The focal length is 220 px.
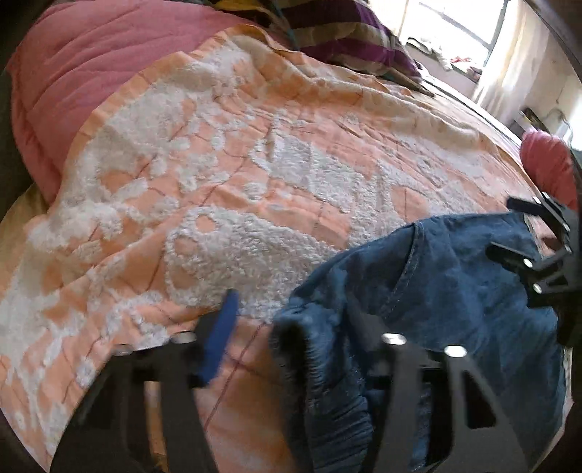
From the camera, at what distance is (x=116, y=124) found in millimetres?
119

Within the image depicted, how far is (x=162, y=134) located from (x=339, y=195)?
0.163 m

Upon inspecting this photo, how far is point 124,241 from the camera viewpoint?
0.121m

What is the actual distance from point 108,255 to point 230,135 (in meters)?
0.159

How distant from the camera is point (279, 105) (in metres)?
0.251

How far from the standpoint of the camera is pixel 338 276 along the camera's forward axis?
0.121 m

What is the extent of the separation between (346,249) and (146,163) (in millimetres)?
172

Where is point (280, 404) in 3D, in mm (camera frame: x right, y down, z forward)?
(-4, 84, 91)

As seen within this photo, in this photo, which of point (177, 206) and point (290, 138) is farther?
point (290, 138)

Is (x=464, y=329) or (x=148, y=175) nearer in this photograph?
(x=464, y=329)

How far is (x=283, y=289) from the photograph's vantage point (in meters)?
0.130

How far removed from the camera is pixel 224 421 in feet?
0.256

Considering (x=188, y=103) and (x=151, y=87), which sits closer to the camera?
(x=151, y=87)

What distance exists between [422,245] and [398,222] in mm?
48

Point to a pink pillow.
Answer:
[84,73]

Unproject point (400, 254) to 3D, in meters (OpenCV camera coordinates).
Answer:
(0.071, 0.010, 0.129)

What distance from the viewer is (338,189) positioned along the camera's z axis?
0.601 feet

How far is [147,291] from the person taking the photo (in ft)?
0.374
